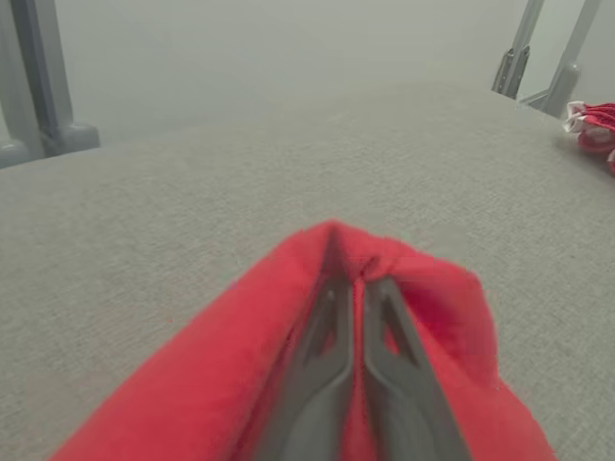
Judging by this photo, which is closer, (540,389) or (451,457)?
(451,457)

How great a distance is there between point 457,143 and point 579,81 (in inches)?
32.70

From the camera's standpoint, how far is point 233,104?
0.73 metres

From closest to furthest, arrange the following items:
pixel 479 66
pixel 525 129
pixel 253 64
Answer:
pixel 525 129
pixel 253 64
pixel 479 66

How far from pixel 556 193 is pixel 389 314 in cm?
29.2

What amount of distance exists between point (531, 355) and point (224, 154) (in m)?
0.22

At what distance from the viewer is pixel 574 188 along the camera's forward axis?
34.1 cm

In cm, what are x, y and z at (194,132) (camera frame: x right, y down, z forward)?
(-7.7, -6.8, 36.3)

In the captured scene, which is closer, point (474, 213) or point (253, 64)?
point (474, 213)

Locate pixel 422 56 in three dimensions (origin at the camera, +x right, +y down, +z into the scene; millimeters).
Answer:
(218, -327, 939)

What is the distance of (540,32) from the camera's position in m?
1.09

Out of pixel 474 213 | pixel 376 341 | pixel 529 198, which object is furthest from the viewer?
pixel 529 198

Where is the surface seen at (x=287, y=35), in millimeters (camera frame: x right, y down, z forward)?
(-26, -272, 719)

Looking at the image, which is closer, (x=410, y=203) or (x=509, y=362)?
(x=509, y=362)

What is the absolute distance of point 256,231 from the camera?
0.849 feet

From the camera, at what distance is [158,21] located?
601 mm

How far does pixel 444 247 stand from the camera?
0.26 metres

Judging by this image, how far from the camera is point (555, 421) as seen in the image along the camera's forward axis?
0.596 feet

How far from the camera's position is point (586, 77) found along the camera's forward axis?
100.3 centimetres

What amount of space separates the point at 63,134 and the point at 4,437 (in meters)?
0.51

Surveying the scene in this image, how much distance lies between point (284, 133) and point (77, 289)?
0.19 metres

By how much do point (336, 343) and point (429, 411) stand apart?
0.02 metres

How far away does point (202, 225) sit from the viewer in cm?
26.0
